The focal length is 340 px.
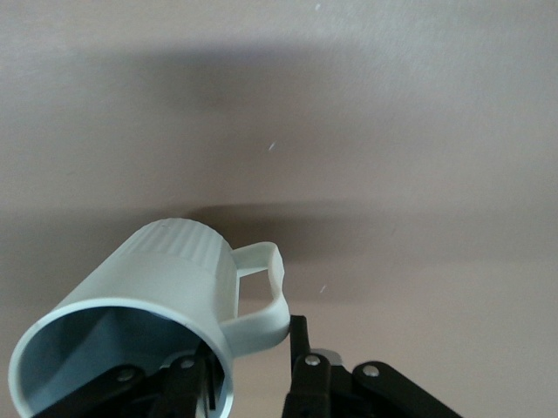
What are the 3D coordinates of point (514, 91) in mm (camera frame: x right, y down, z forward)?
(132, -68, 189)

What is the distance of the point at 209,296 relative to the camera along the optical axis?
0.143m

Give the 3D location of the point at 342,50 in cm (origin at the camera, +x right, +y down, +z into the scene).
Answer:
(3.4, -8.8, 18.5)

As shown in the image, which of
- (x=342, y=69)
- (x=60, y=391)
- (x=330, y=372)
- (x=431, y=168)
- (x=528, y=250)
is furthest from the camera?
(x=528, y=250)

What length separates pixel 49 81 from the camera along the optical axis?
199 mm

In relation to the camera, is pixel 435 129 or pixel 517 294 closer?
pixel 435 129

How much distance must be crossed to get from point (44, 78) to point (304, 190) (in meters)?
0.171

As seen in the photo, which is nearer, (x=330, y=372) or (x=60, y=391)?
(x=330, y=372)

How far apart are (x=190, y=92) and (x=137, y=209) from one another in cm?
8.9

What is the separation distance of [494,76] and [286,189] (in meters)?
0.135

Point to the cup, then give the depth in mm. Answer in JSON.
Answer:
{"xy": [166, 279], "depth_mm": 137}

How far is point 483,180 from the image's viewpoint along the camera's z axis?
0.695ft

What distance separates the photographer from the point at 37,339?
13.1 cm

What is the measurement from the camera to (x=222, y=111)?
0.202 m

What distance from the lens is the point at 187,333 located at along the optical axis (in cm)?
19.9

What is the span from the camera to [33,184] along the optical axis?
22.7 centimetres

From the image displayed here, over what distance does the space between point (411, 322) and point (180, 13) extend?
0.262 m

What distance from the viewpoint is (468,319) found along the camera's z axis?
10.16 inches
